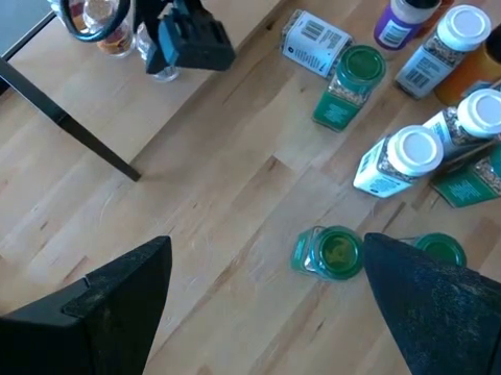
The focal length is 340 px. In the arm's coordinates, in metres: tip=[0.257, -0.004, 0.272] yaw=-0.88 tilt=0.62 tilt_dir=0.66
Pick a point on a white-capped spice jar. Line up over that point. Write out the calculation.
White-capped spice jar: at (466, 125)
Spot straight below the gripper: (238, 273)
Gap right in the image: about 0.208 m
Gap up in the image: about 0.129 m
Image right, in the arm's axes = (cos(yaw), sin(yaw)) = (cos(-0.88), sin(-0.88)) = (0.637, -0.771)
Image up, in the arm's axes = (-sin(yaw), cos(yaw)) = (0.771, 0.637)
Move = gap right * image right + gap up * image up = 0.208 * (0.637, -0.771) + 0.129 * (0.771, 0.637) = (0.232, -0.078) m
New position = tip + move = (0.257, -0.004) + (0.232, -0.078) = (0.489, -0.082) m
Length of the move = sqrt(0.232^2 + (-0.078)^2) = 0.245 m
Lined up before moving (within 0.02 m)? 0.245 >= 0.02, so no
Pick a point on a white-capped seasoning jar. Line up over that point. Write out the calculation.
White-capped seasoning jar: at (461, 32)
Spot straight below the gripper: (238, 273)
Gap right in the image: about 0.215 m
Gap up in the image: about 0.223 m
Image right, in the arm's axes = (cos(yaw), sin(yaw)) = (cos(-0.88), sin(-0.88)) = (0.637, -0.771)
Image up, in the arm's axes = (-sin(yaw), cos(yaw)) = (0.771, 0.637)
Move = gap right * image right + gap up * image up = 0.215 * (0.637, -0.771) + 0.223 * (0.771, 0.637) = (0.309, -0.024) m
New position = tip + move = (0.257, -0.004) + (0.309, -0.024) = (0.566, -0.028) m
Length of the move = sqrt(0.309^2 + (-0.024)^2) = 0.310 m
Lined up before moving (within 0.02 m)? 0.310 >= 0.02, so no
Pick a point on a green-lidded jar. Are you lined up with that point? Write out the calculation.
Green-lidded jar: at (361, 67)
Spot straight below the gripper: (238, 273)
Gap right in the image: about 0.115 m
Gap up in the image: about 0.186 m
Image right, in the arm's axes = (cos(yaw), sin(yaw)) = (cos(-0.88), sin(-0.88)) = (0.637, -0.771)
Image up, in the arm's axes = (-sin(yaw), cos(yaw)) = (0.771, 0.637)
Move = gap right * image right + gap up * image up = 0.115 * (0.637, -0.771) + 0.186 * (0.771, 0.637) = (0.217, 0.030) m
New position = tip + move = (0.257, -0.004) + (0.217, 0.030) = (0.474, 0.026) m
Length of the move = sqrt(0.217^2 + 0.030^2) = 0.219 m
Lined up (within 0.02 m)? 0.219 >= 0.02, so no
